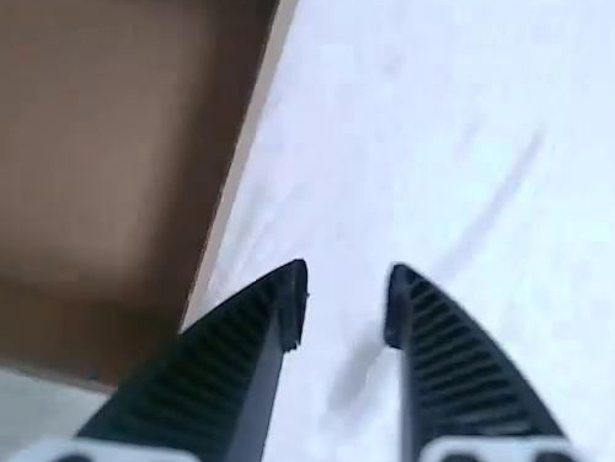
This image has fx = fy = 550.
<question>How much is the distance from the surface at (22, 73) to the surface at (51, 89) in cm? Number only.</question>
<answer>1.1</answer>
<question>Say the depth of the surface at (22, 73). Answer in cm. Number only.</question>
<answer>20.9</answer>
<question>What's the depth to the surface at (191, 179) in cm? Number only.</question>
<answer>21.1</answer>
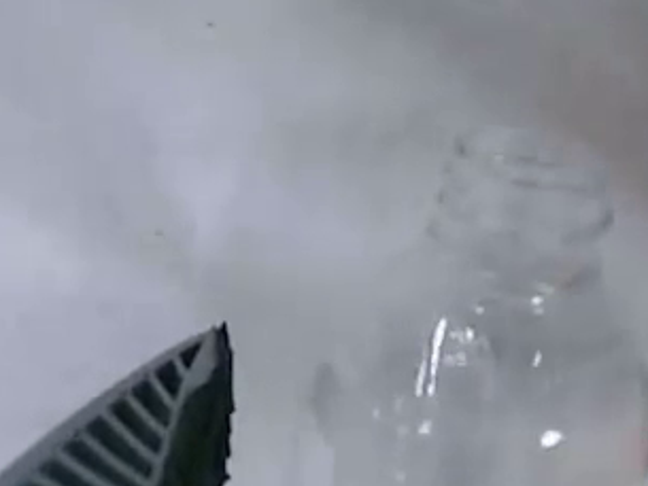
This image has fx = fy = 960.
<question>How much is the distance from the surface at (434, 139) to the surface at (447, 349) in cm? Number only.</question>
<answer>3.0</answer>
<question>Say the depth of the surface at (236, 194). Answer in cm. Number only.</question>
<answer>13.5</answer>
<question>What's the depth to the surface at (164, 327) in cm? Number only.</question>
<answer>14.6</answer>
